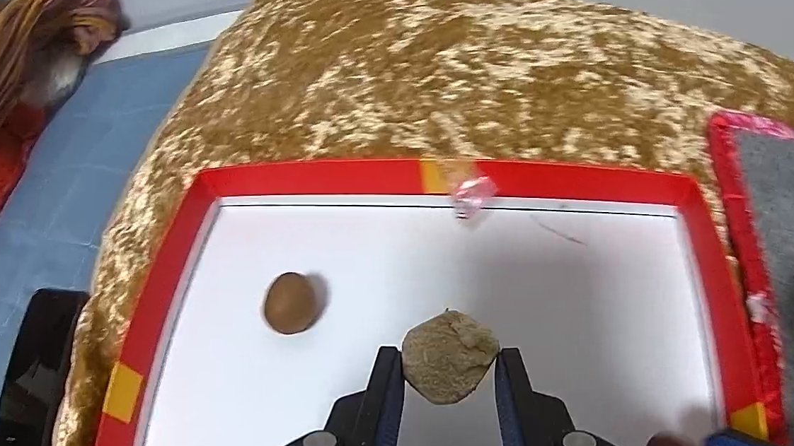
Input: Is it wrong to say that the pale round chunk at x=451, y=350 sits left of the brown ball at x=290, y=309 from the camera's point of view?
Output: yes
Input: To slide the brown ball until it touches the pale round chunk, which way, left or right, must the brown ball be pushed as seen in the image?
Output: right
